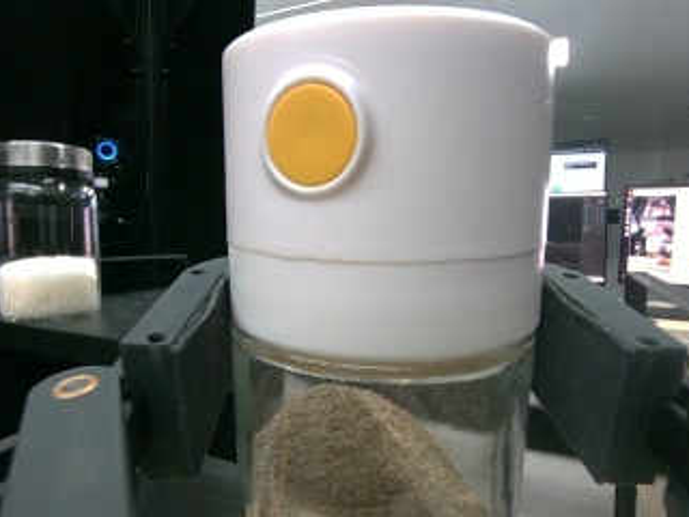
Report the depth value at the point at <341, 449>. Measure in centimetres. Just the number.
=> 7.5
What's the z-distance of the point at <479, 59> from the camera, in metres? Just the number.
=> 0.066
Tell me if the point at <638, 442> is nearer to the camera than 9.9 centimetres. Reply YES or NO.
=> YES.
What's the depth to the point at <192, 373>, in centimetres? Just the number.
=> 7.6
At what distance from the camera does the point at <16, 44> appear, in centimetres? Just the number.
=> 110.7
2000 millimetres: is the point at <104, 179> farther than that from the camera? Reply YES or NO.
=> NO.
